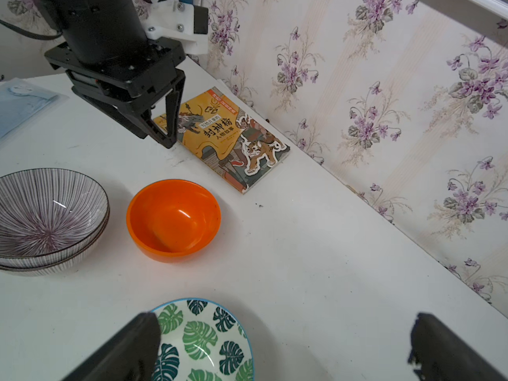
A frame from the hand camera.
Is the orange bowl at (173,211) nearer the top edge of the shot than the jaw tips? yep
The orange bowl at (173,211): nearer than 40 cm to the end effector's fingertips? yep
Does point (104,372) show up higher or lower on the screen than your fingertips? lower
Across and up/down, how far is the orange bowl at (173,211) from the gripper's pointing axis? left 15.7 cm, then down 12.6 cm
